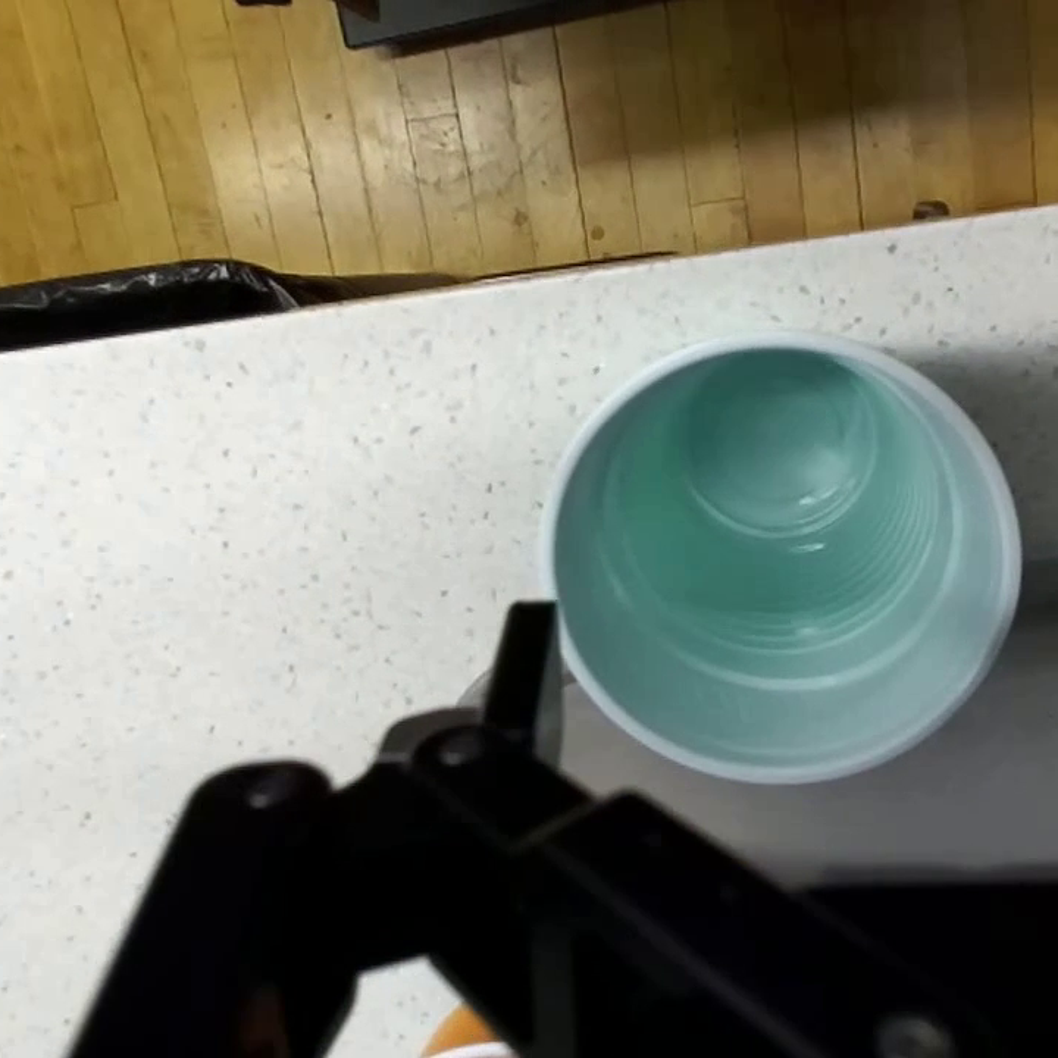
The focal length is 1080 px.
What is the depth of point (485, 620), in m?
0.349
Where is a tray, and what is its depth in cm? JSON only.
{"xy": [1039, 788], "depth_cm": 33.8}
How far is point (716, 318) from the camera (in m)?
0.314
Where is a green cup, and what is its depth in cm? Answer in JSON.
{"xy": [785, 548], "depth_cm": 30.9}
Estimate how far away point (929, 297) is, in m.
0.305
